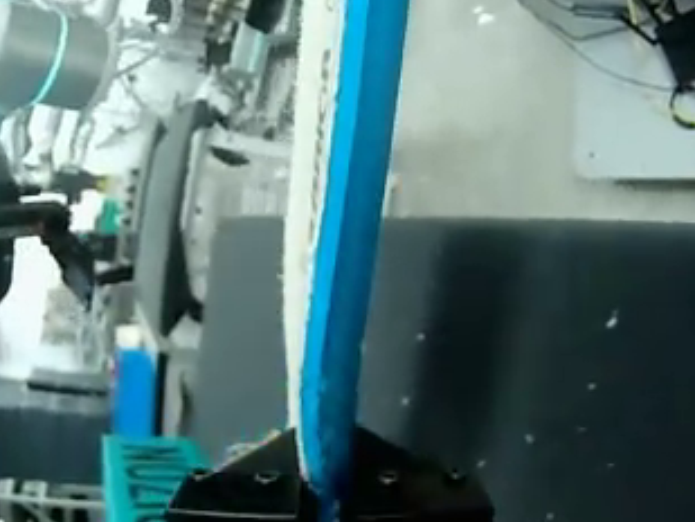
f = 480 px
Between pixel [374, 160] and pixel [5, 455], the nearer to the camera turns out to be pixel [374, 160].
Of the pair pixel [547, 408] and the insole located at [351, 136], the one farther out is pixel [547, 408].
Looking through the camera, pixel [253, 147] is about 141.8 centimeters away.
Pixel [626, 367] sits 16.6 centimeters from the camera.
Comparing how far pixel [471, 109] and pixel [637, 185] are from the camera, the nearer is pixel [637, 185].
